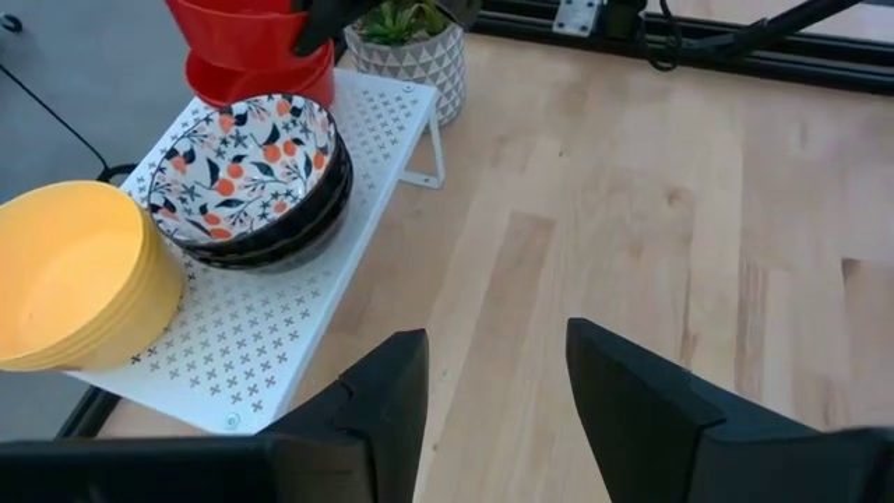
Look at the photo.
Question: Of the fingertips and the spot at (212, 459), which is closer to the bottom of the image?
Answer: The spot at (212, 459)

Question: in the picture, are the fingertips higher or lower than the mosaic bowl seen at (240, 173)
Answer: Lower

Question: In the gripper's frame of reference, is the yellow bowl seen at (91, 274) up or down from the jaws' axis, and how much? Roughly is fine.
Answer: Down: 0.05 metres

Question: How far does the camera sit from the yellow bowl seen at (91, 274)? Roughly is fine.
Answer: Approximately 0.29 metres

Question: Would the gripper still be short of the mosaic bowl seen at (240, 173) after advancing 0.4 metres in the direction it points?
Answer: No

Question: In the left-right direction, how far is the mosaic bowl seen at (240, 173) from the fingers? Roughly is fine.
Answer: Left: 0.16 metres

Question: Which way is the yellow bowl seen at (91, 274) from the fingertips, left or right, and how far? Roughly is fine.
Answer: Left: 0.24 metres

